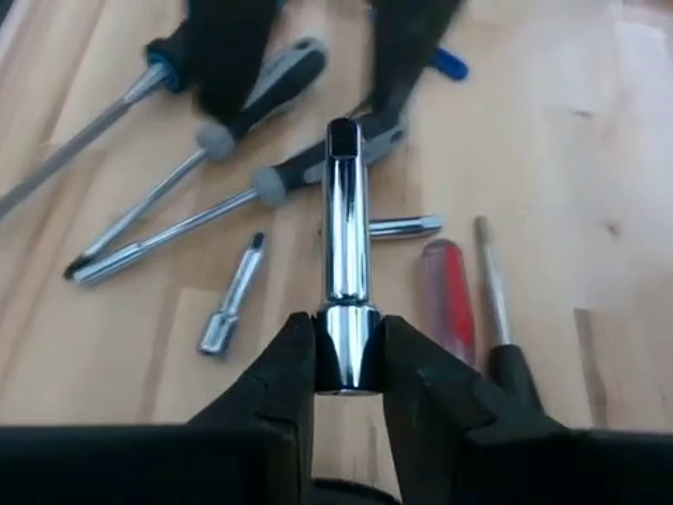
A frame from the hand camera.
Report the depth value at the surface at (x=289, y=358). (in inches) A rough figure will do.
3 inches.
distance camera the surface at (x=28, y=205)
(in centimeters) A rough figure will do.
22 centimeters.
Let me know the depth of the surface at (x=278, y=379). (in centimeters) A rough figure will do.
7 centimeters.
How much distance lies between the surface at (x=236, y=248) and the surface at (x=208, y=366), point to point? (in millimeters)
63 millimeters.
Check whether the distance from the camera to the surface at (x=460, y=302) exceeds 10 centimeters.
Yes.
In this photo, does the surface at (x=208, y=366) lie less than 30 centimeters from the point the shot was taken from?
Yes.
